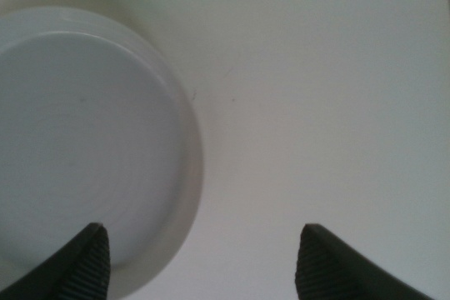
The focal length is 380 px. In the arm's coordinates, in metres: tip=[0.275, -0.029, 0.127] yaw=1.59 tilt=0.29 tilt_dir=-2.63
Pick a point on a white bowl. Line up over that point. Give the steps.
White bowl: pixel (60, 149)
Where the gripper would land: (222, 178)
Error right in the image ~ -0.104 m
Error up in the image ~ 0.018 m
Image right, in the arm's axes = (cos(yaw), sin(yaw)) = (cos(1.59), sin(1.59)) = (-0.019, 1.000)
Image up, in the arm's axes = (-sin(yaw), cos(yaw)) = (-1.000, -0.019)
Move = error right * image right + error up * image up = -0.104 * (-0.019, 1.000) + 0.018 * (-1.000, -0.019) = (-0.016, -0.104) m
Target = tip + move = (0.275, -0.029) + (-0.016, -0.104) = (0.259, -0.133) m
Distance to move = sqrt((-0.016)**2 + (-0.104)**2) = 0.105 m
Lined up already (within 0.02 m)? 0.105 >= 0.02, so no
